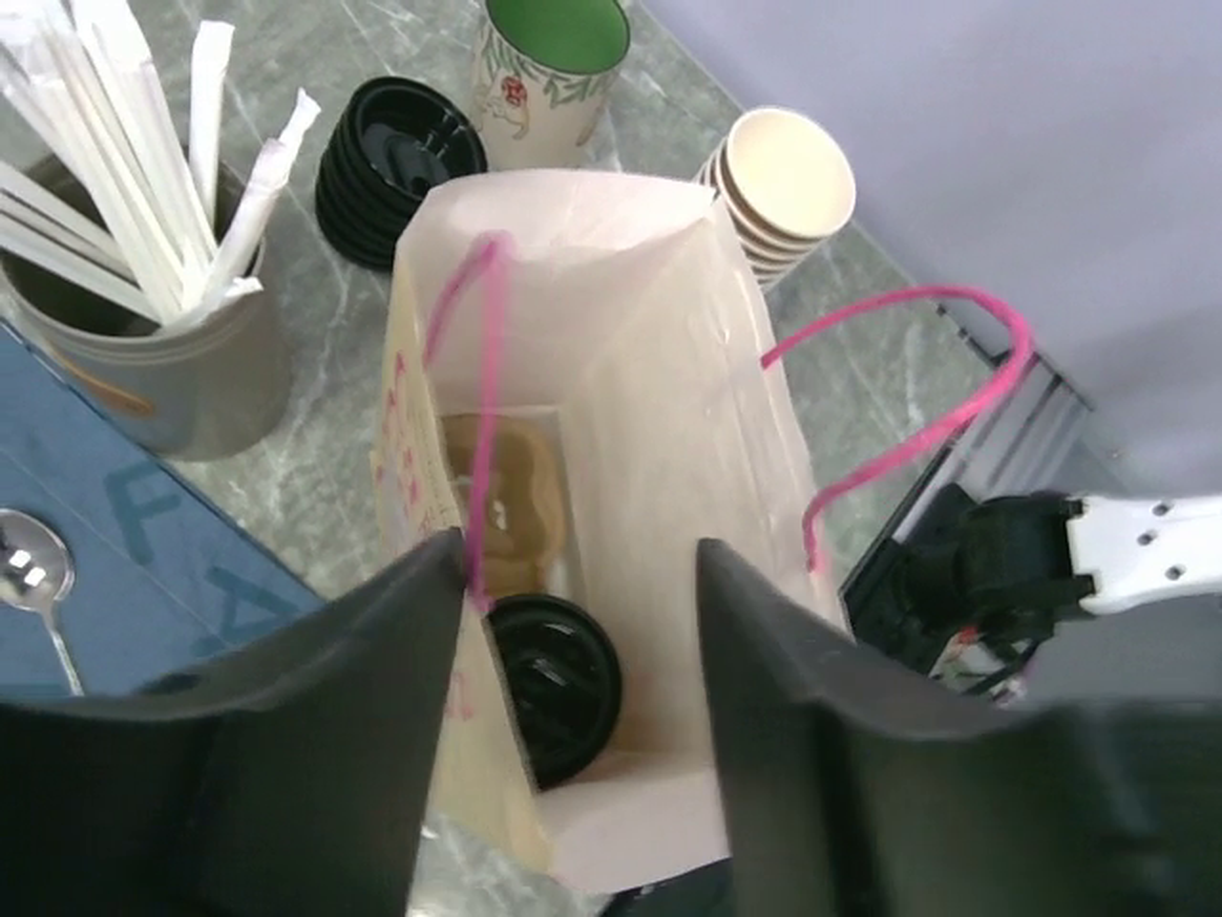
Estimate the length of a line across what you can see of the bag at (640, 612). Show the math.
True size ~ 22.7 cm
Edge pixels: (557, 172), (688, 867)
Size in the image = sqrt((688 - 557)**2 + (867 - 172)**2) = 707 px
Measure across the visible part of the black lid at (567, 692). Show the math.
True size ~ 8.0 cm
Edge pixels: (540, 594), (588, 763)
Size in the image = sqrt((588 - 540)**2 + (763 - 594)**2) = 176 px
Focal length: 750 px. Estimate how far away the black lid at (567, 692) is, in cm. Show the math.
Distance = focal length * true size / size in the image = 750 * 8.0 / 176 = 34.1 cm
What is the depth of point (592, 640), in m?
0.356
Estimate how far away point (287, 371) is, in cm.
45.3
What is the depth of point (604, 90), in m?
0.520
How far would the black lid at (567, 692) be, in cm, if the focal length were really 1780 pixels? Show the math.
Distance = focal length * true size / size in the image = 1780 * 8.0 / 176 = 80.9 cm
